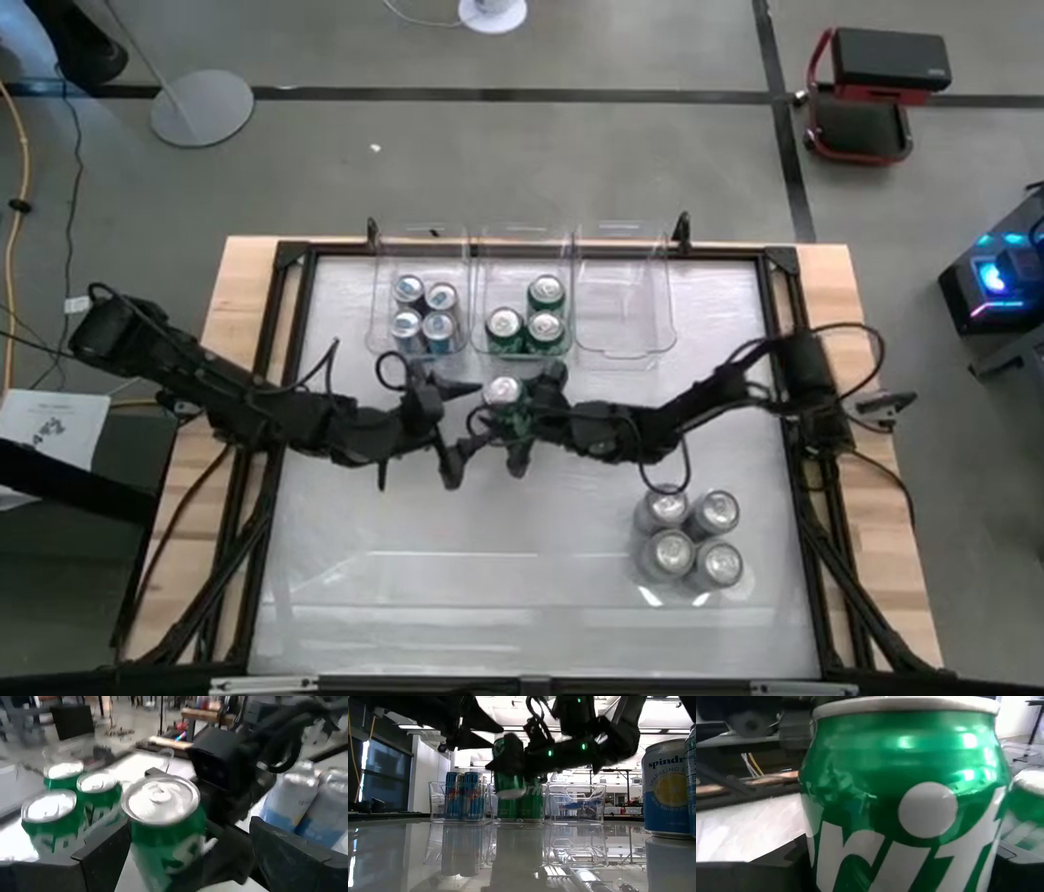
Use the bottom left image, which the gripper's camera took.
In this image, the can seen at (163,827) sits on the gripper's left.
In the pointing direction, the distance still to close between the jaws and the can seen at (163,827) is 0.6 centimeters.
